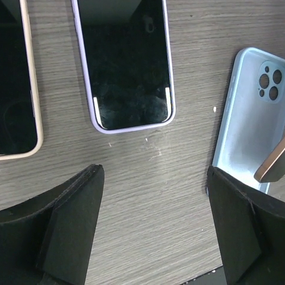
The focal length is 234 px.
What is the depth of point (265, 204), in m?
0.085
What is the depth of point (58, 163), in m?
0.195
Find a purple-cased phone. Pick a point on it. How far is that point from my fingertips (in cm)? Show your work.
Where the fingertips would meet: pixel (155, 172), depth ~ 14.9 cm
Purple-cased phone: pixel (127, 65), depth ~ 19.3 cm
Forward = object depth - fingertip depth = 19.3 - 14.9 = 4.4 cm
Right of the fingertips ~ -2.4 cm
Down from the fingertips ~ -8.3 cm
Straight-line distance = sqrt(forward**2 + right**2 + down**2) = sqrt(4.4**2 + (-2.4)**2 + (-8.3)**2) = 9.7 cm
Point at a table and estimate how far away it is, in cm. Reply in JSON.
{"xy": [166, 178], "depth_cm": 23.5}
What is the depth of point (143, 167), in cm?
22.4
